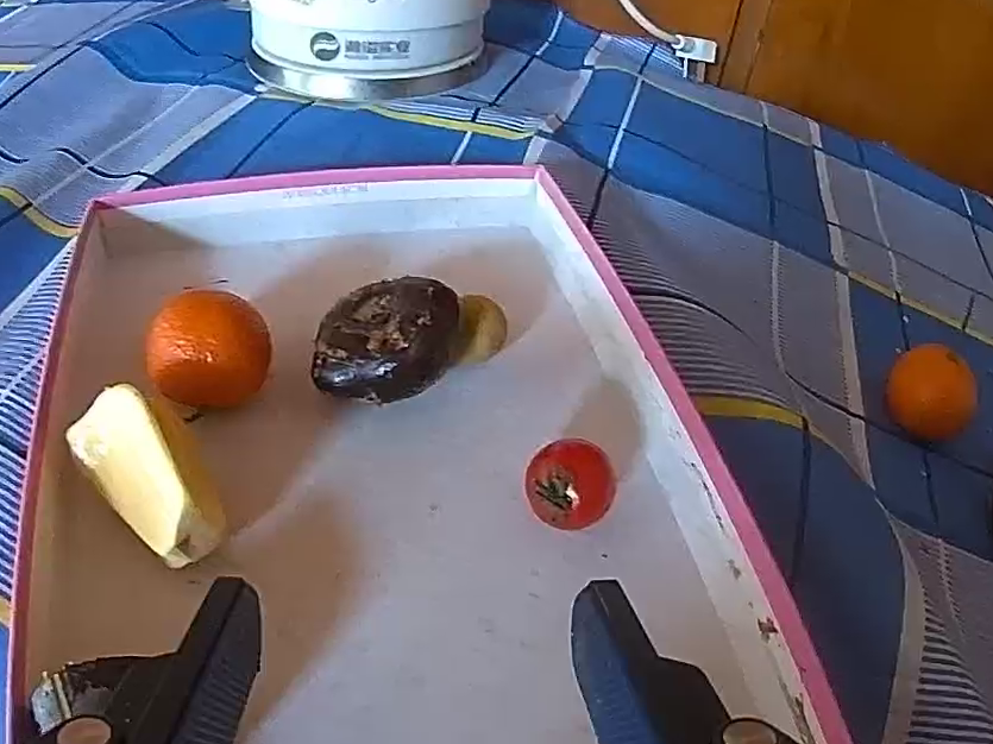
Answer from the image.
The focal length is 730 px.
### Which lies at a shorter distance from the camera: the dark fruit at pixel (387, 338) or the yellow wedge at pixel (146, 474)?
The yellow wedge.

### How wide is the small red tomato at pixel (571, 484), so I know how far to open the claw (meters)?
0.026m.

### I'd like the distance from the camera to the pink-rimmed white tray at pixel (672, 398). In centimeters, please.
21.4cm.

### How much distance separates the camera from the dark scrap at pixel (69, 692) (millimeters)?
132mm.

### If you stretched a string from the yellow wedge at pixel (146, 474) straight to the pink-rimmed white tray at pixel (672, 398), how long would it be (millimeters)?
153mm.

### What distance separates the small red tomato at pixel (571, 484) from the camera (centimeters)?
19.4cm.

